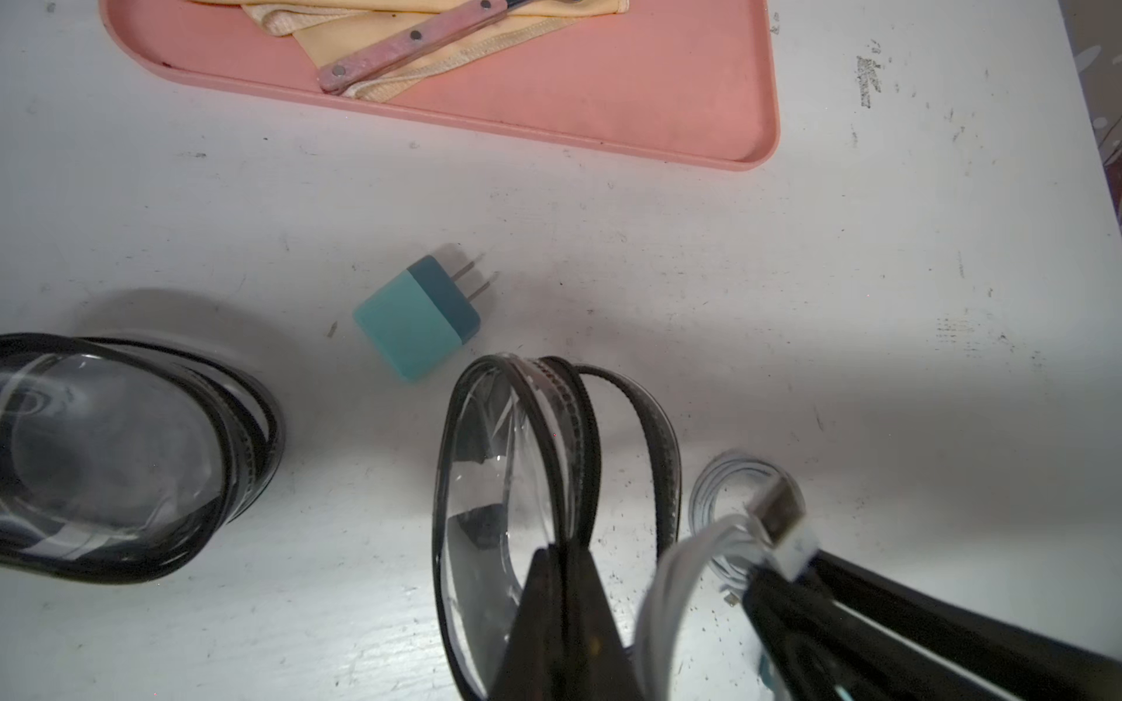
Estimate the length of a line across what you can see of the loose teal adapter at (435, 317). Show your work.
Physical span ≈ 4.2 cm
Edges: (399, 273), (459, 346)
Apparent span = √((459 − 399)² + (346 − 273)²) = 94 px
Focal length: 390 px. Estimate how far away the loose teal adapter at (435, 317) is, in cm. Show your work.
Depth = focal length × physical span / apparent span = 390 × 4.2 / 94 = 17.4 cm
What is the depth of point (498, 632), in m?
0.119
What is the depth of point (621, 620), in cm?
20.9
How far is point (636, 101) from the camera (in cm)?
26.0
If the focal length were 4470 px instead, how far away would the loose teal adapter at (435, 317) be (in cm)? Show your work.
Depth = focal length × physical span / apparent span = 4470 × 4.2 / 94 = 199.7 cm
